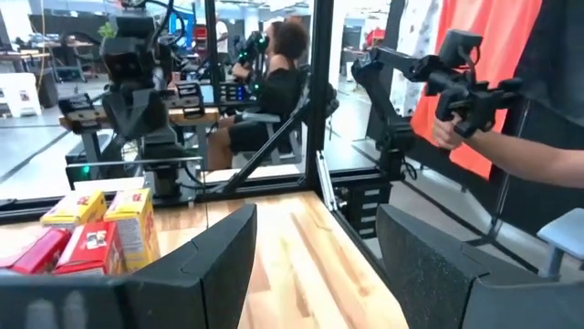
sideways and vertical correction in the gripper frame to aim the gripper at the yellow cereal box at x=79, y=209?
10.8in left, 4.6in down.

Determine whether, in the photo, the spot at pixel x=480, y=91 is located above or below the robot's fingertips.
Above.

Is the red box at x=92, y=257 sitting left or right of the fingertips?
Left.

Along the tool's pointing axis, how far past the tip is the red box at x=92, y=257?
5.5in.

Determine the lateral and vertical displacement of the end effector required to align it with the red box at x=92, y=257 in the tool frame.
8.1in left, 4.8in down.

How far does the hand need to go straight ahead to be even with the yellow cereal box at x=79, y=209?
8.8in.

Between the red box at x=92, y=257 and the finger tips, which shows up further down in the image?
The red box at x=92, y=257.

